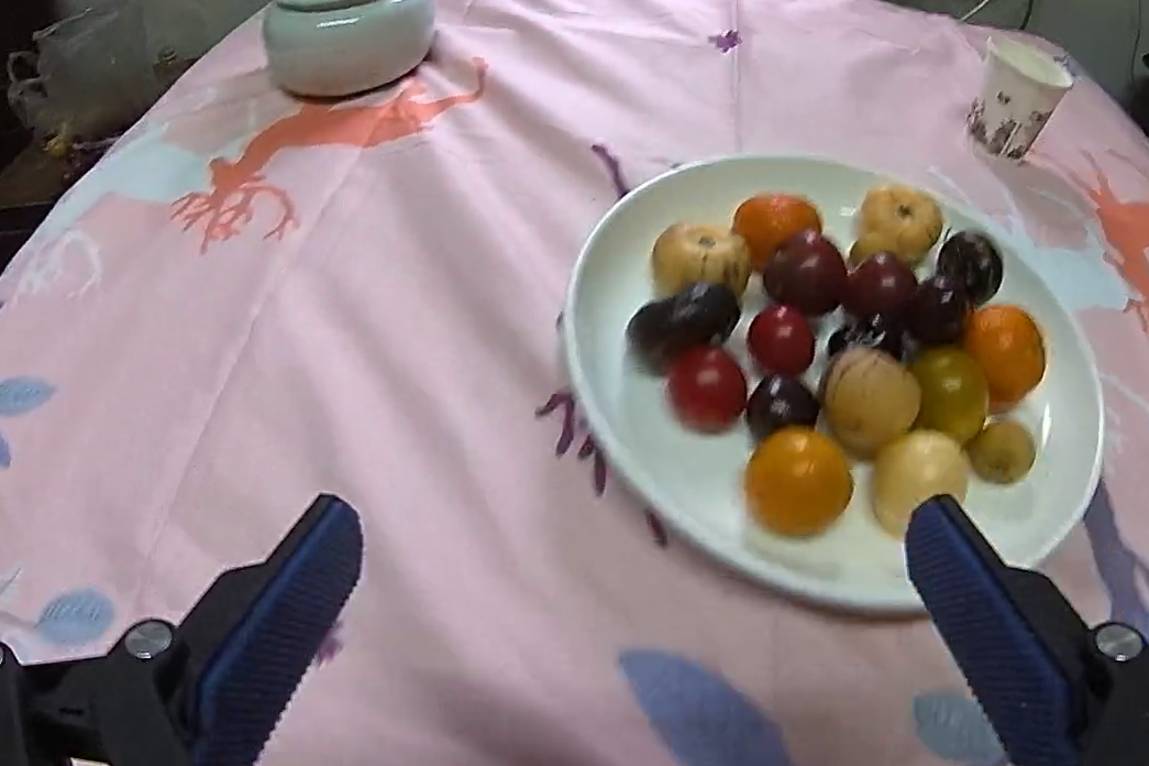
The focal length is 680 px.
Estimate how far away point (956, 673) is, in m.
0.20
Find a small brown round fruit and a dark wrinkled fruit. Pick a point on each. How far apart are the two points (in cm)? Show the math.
Small brown round fruit: at (688, 255), depth ≈ 29.9 cm
Dark wrinkled fruit: at (700, 315), depth ≈ 26.5 cm
Offset in the image plane ≈ 2.6 cm
Depth offset = 29.9 - 26.5 = 3.4 cm
Straight-line distance = √(offset in the image plane² + depth offset²) = √(2.6² + 3.4²) = 4.3 cm
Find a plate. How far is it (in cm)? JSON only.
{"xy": [688, 479], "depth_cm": 25.3}
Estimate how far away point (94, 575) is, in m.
0.20
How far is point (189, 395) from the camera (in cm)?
26.3
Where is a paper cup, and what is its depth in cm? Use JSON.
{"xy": [1025, 81], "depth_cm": 39.5}
